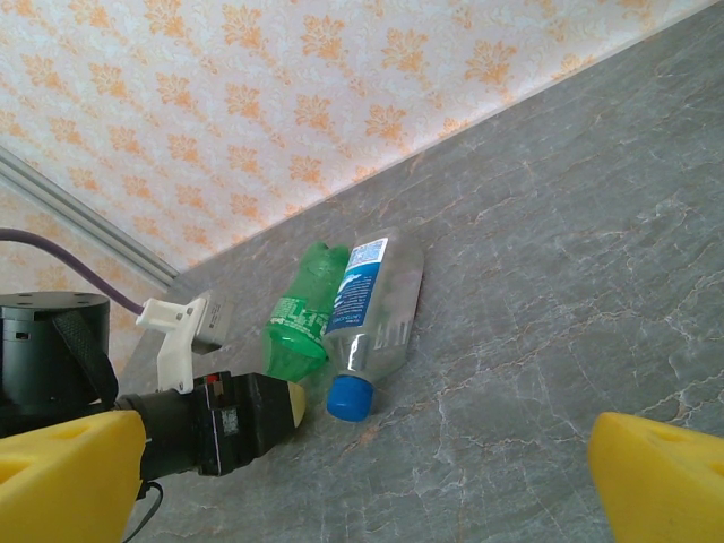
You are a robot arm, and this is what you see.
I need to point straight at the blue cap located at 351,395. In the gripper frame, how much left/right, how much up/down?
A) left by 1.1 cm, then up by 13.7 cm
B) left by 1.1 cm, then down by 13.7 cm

B) left by 1.1 cm, then down by 13.7 cm

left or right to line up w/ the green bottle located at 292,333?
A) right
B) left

B) left

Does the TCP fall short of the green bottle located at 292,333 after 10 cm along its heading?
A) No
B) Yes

B) Yes

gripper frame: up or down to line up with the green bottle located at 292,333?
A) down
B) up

A) down

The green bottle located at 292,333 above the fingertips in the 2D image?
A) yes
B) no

A) yes

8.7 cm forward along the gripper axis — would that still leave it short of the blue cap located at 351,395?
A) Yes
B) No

A) Yes

